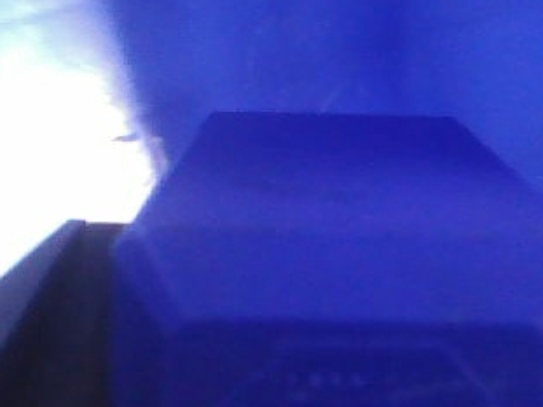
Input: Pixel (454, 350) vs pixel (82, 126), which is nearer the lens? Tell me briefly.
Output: Should be pixel (454, 350).
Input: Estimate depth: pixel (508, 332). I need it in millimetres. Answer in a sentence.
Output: That's 71mm.
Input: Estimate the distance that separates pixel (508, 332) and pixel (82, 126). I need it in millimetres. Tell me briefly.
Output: Straight line: 132mm.
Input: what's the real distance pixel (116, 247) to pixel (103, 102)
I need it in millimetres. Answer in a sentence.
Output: That's roughly 107mm.
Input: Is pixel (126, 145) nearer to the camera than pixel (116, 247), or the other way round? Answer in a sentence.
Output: That would be pixel (116, 247).
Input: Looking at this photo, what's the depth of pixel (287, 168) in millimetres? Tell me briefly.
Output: Looks like 109mm.
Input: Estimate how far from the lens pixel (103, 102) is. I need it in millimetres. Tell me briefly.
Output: Approximately 186mm.
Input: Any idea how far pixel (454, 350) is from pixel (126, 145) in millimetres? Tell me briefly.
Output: Best guess: 125mm.
